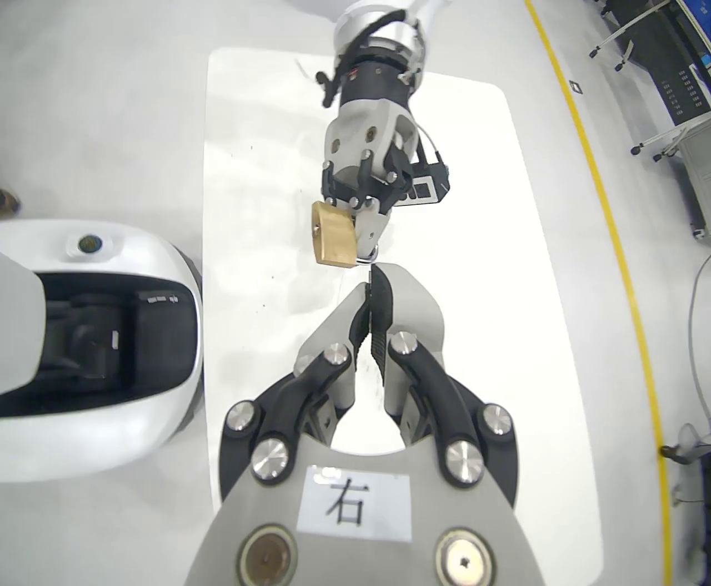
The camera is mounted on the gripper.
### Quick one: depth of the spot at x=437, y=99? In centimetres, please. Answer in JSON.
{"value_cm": 51.7}

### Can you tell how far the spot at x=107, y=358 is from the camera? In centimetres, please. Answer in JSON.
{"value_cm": 63.7}

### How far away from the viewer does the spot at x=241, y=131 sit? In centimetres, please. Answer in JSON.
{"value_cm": 40.7}

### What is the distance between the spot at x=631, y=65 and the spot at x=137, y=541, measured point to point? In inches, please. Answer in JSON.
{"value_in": 201.3}

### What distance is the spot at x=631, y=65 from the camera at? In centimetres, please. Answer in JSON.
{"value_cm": 244.7}

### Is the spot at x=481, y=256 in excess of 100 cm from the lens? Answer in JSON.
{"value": false}

